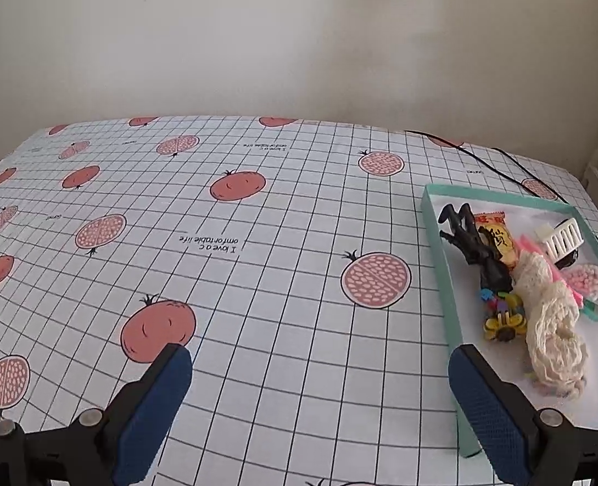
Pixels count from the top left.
- From the camera, how far is the point at x=242, y=246?
(A) 22.9 centimetres (B) 50.4 centimetres (C) 15.4 centimetres (D) 34.0 centimetres
- D
- Of the point at x=158, y=346 and the point at x=51, y=248, which one is farther from the camera?
(A) the point at x=51, y=248 (B) the point at x=158, y=346
- A
- Which is at less depth: the point at x=497, y=58 or the point at x=474, y=451?
(A) the point at x=474, y=451 (B) the point at x=497, y=58
- A
- Length of the straight line joining the point at x=392, y=329 and the point at x=51, y=248?
(A) 40.5 centimetres (B) 77.5 centimetres
- A
